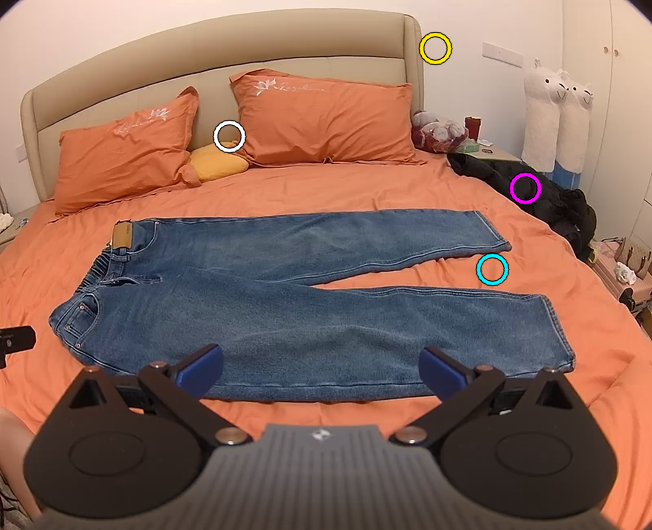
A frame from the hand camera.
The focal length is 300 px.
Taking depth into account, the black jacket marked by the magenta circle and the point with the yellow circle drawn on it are 78.7 cm apart.
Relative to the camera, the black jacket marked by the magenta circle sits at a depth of 88.6 cm.
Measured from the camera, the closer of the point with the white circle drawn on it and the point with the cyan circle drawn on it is the point with the cyan circle drawn on it.
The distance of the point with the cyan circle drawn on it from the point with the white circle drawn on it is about 101.2 cm.
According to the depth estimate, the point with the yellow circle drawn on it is 104.0 cm from the camera.
